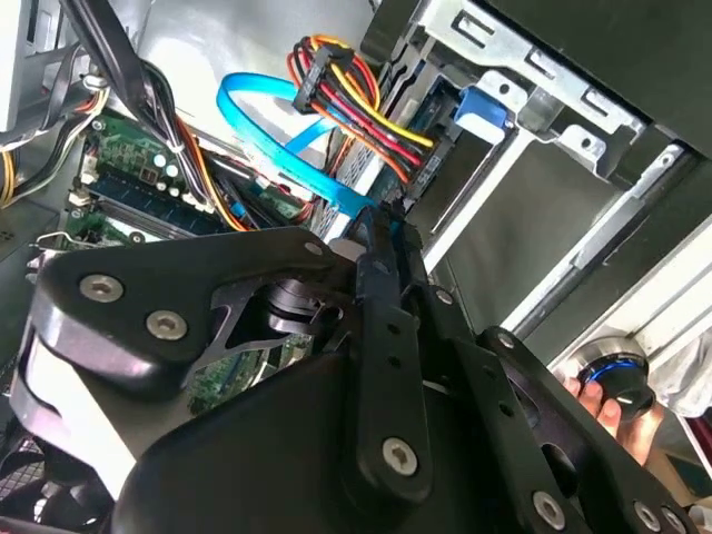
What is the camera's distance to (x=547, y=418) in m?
0.101

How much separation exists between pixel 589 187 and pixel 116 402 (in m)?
0.193

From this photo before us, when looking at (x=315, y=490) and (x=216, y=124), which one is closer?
(x=315, y=490)

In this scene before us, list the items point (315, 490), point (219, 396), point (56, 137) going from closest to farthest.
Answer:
1. point (315, 490)
2. point (56, 137)
3. point (219, 396)

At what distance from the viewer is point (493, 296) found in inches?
9.35

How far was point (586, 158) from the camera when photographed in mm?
153

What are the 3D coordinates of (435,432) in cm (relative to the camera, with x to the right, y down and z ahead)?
(1.5, 3.0, 8.0)

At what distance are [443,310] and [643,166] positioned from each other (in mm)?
87

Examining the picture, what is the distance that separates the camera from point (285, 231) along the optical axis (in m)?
0.112

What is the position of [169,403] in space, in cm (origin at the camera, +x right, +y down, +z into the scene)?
(-2.9, 2.2, 6.9)

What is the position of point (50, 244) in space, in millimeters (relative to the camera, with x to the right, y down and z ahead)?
(-210, -14, 303)

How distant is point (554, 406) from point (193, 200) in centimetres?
26.2

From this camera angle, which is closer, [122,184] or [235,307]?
[235,307]

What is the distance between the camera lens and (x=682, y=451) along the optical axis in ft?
6.375

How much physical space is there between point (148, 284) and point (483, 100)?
12.0cm

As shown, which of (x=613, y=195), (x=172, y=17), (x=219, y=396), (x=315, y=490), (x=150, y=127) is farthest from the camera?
(x=219, y=396)

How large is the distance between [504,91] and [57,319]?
0.135m

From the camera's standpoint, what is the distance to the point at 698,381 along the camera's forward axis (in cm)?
69.9

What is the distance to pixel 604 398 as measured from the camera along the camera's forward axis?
1.260 feet

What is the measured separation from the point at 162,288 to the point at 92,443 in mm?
26

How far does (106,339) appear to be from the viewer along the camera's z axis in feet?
0.208

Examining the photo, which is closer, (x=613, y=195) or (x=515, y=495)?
(x=515, y=495)

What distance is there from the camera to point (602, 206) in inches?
6.85
